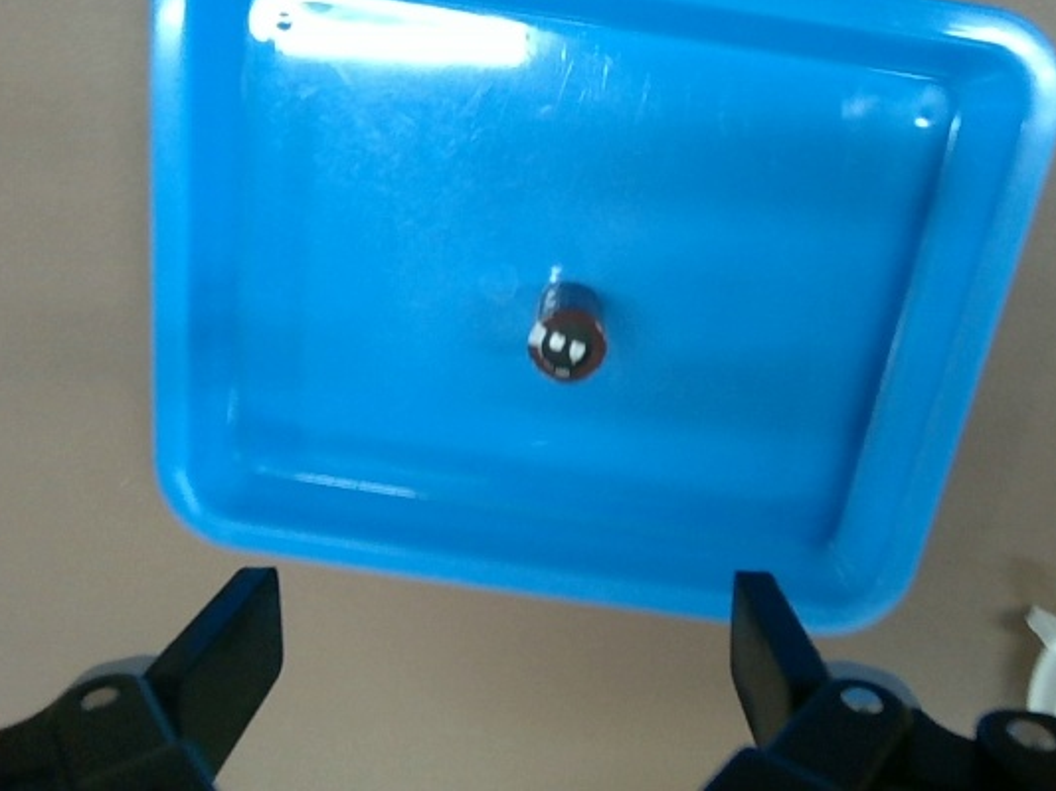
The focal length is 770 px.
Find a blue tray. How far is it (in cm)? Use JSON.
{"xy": [422, 123], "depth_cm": 31.0}
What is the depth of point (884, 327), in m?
0.329
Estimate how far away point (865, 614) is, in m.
0.336
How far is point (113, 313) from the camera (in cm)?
33.8
